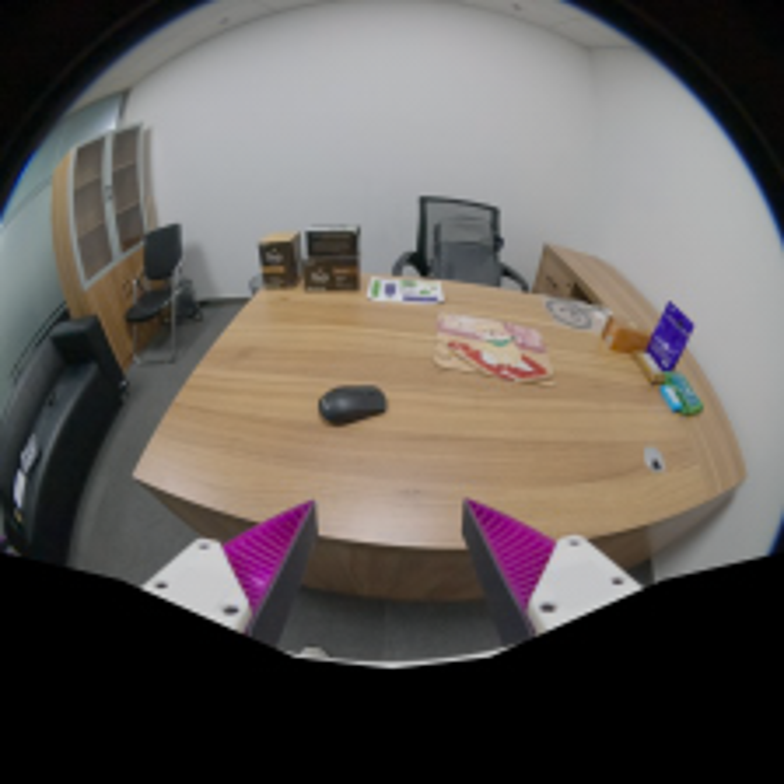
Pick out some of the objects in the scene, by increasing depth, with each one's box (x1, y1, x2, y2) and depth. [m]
1. black computer mouse: [318, 385, 385, 424], 0.462 m
2. orange box: [602, 315, 651, 354], 0.644 m
3. brown cardboard box: [259, 231, 301, 287], 0.708 m
4. brown cardboard box: [304, 256, 360, 290], 0.735 m
5. white printed paper: [368, 276, 444, 304], 0.794 m
6. black chair: [392, 196, 528, 290], 1.291 m
7. wooden cabinet: [532, 245, 602, 304], 1.315 m
8. black chair: [126, 224, 182, 364], 1.668 m

